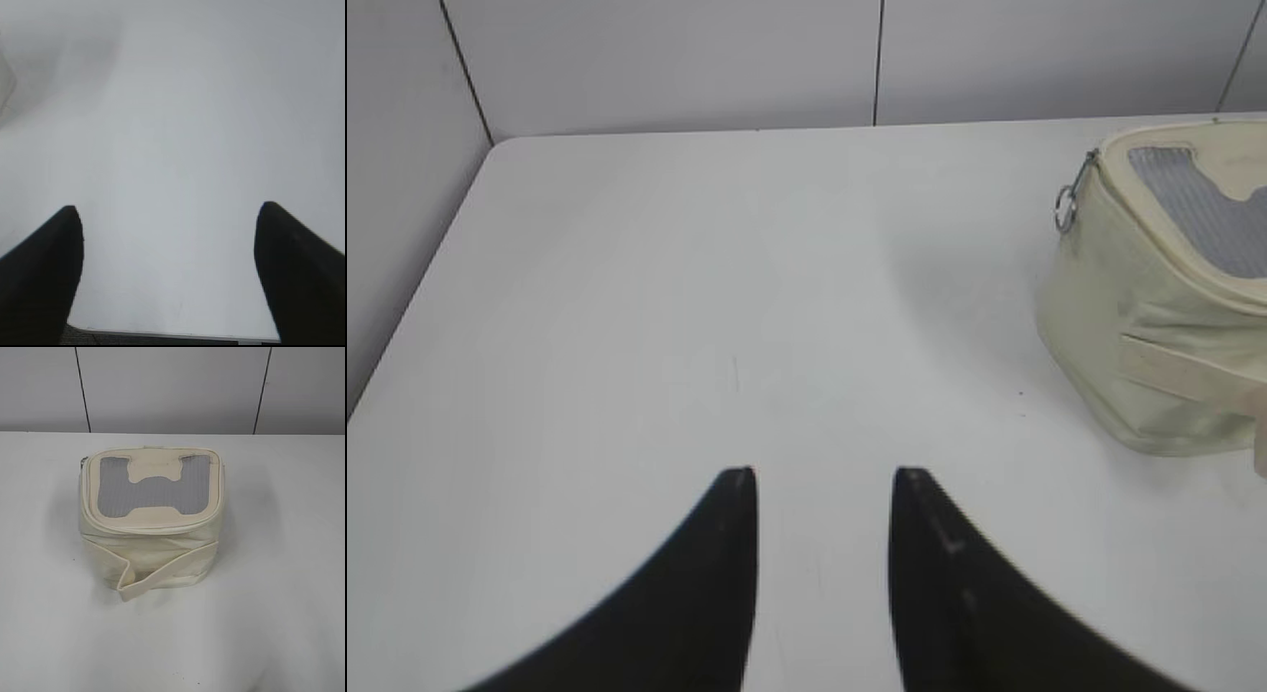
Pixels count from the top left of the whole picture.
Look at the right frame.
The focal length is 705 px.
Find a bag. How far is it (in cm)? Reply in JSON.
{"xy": [1152, 318], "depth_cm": 38.6}
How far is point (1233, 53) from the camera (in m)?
0.736
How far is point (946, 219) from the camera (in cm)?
59.9
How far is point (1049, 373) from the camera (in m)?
0.479
